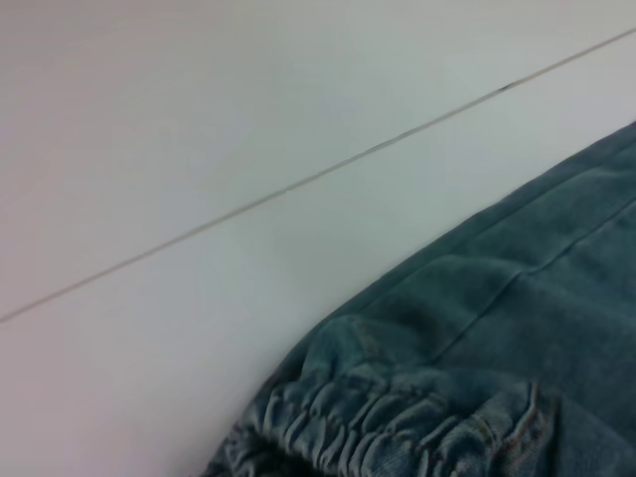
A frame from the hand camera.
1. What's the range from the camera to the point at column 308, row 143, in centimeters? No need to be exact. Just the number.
45
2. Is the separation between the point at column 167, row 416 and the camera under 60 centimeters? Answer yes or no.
Yes
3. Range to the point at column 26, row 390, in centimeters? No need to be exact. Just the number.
30
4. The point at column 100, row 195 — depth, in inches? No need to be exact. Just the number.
16
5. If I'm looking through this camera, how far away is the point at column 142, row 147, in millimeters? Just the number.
441
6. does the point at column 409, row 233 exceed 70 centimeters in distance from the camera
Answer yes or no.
No
